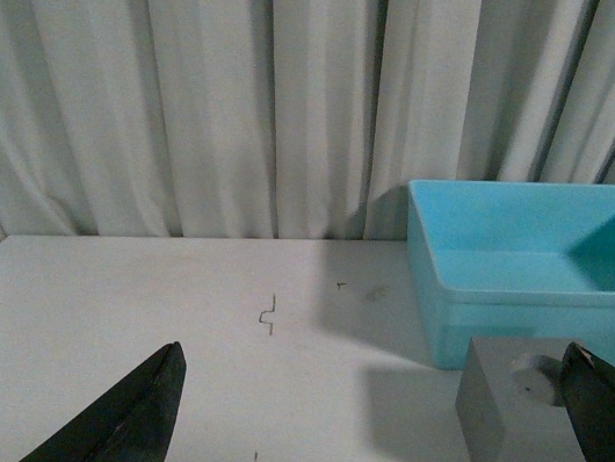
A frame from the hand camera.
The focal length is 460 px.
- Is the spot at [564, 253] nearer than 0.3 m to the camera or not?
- No.
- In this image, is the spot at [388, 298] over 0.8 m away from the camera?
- No.
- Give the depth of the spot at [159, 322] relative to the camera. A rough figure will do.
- Around 0.51 m.
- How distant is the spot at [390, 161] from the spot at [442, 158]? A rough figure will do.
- Around 0.07 m.
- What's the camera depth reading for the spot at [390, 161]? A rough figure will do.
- Around 0.58 m.
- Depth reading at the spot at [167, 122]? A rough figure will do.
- Around 0.56 m.
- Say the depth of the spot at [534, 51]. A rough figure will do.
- Around 0.52 m.
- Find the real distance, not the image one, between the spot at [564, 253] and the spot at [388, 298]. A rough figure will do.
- Around 0.27 m.
